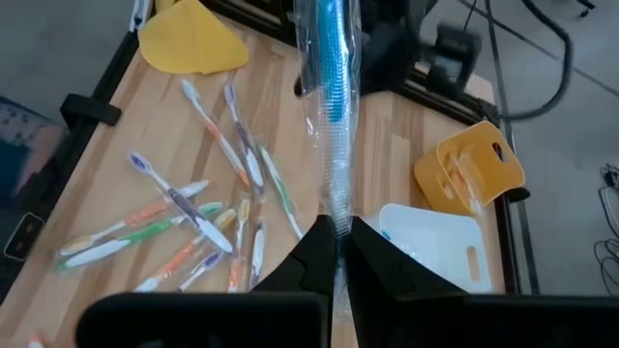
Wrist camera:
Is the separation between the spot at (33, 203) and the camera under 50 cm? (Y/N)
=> Y.
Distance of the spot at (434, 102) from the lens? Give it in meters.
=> 0.683 m.
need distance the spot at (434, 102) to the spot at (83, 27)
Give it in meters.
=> 1.495 m.
